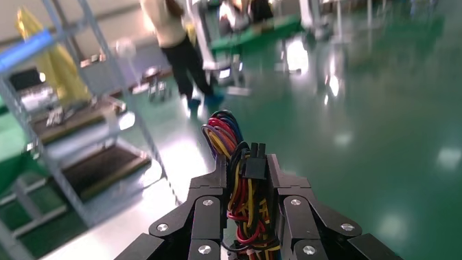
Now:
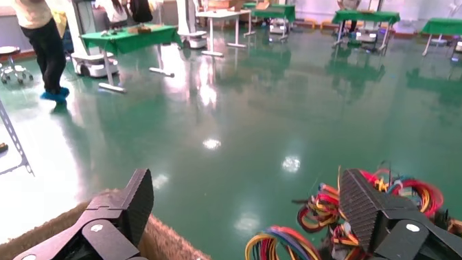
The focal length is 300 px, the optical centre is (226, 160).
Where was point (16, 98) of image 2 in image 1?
[159, 113]
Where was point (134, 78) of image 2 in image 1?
[259, 79]
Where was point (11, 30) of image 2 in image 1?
[155, 54]
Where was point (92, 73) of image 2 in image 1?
[220, 82]
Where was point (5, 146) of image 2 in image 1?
[149, 160]
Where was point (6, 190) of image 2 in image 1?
[145, 213]
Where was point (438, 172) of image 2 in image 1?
out of view
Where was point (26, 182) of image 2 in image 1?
[162, 204]
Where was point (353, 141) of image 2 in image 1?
out of view
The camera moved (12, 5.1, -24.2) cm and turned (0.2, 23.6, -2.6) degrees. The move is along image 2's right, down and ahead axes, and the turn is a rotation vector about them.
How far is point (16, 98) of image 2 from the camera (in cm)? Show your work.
In image 1: (159, 113)
Lens distortion: small
Without the rotation = (159, 113) rotated by (-0.2, -23.6, 2.6) degrees = (10, 98)
Disparity in x = 10 - 16 = -6 px, too small to triangulate
Depth ~ 376.6 cm
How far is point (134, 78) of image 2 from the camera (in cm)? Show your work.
In image 1: (259, 79)
Lens distortion: small
Without the rotation = (259, 79) rotated by (-0.2, -23.6, 2.6) degrees = (136, 76)
Disparity in x = 136 - 134 = 2 px, too small to triangulate
Depth ~ 434.9 cm
